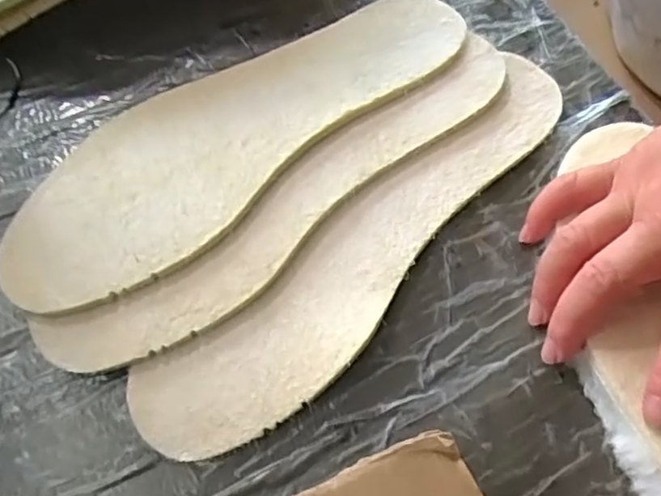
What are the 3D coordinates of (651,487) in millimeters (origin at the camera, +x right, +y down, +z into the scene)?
(137, 102, 251)

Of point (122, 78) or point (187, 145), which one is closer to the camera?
point (187, 145)

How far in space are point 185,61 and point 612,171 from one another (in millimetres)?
240

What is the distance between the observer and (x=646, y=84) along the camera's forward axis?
1.288m

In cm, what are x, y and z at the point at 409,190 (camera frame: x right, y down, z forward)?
(4.2, -3.0, 31.5)

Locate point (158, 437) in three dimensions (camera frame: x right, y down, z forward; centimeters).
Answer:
(-7.6, 8.4, 27.0)

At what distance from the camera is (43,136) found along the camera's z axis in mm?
334

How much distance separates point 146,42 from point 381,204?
17.2 cm

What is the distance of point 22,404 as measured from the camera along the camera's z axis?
0.923ft

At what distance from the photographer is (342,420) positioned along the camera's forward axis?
279 mm

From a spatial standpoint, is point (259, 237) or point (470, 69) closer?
point (259, 237)

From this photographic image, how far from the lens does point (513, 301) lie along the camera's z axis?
0.299 m

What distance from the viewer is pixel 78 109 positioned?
1.117 feet

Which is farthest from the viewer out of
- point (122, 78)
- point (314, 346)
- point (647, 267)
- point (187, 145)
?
point (122, 78)

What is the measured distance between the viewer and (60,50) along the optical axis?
0.353 m

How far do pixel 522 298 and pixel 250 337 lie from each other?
5.34 inches

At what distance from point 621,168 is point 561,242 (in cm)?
5.0

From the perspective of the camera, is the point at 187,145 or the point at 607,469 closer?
the point at 607,469

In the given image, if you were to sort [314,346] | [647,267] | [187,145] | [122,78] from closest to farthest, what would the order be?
1. [647,267]
2. [314,346]
3. [187,145]
4. [122,78]

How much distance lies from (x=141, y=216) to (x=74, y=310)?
5.4cm

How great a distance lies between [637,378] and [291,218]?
0.577 ft

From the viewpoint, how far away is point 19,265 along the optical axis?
0.292 m

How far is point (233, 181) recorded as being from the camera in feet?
1.001
